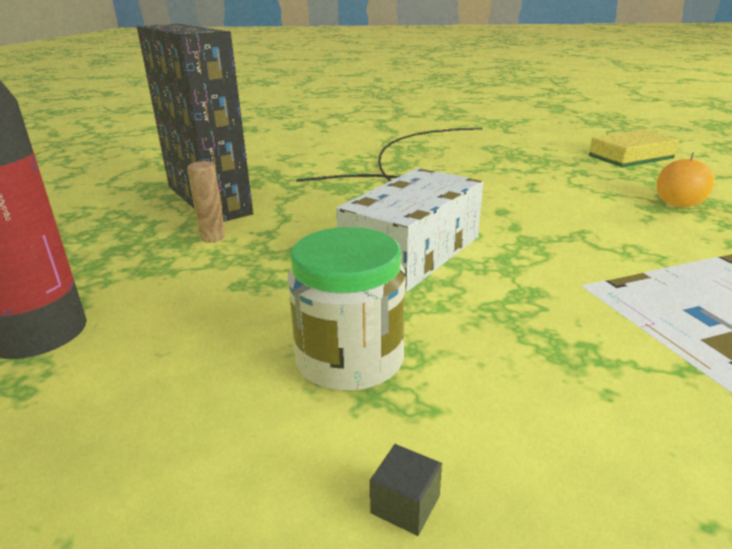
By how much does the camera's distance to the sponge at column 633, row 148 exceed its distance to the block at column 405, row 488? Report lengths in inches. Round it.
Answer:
21
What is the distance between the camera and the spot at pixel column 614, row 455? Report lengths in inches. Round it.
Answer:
13
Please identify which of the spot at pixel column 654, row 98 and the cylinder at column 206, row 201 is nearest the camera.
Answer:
cylinder at column 206, row 201
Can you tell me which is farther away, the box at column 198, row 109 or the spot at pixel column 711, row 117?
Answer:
spot at pixel column 711, row 117
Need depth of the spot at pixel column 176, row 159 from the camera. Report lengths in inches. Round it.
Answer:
27
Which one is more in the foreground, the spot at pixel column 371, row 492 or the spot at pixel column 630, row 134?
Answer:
spot at pixel column 371, row 492
